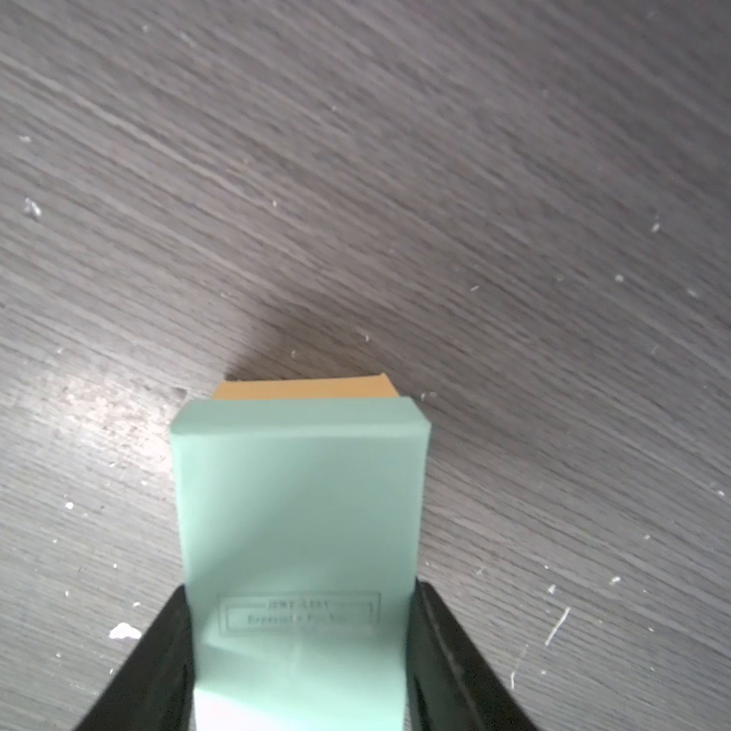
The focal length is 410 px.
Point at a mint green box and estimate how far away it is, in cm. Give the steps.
Pixel: (298, 478)
Endpoints: (183, 564), (416, 564)
Apparent size = 416 - 183 = 233 px
Actual size ≈ 4.5 cm
Distance from the camera = focal length * actual size / apparent size = 410 * 4.5 / 233 = 7.9 cm
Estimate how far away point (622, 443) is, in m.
0.126
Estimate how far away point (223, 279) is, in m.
0.113
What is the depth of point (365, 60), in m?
0.100
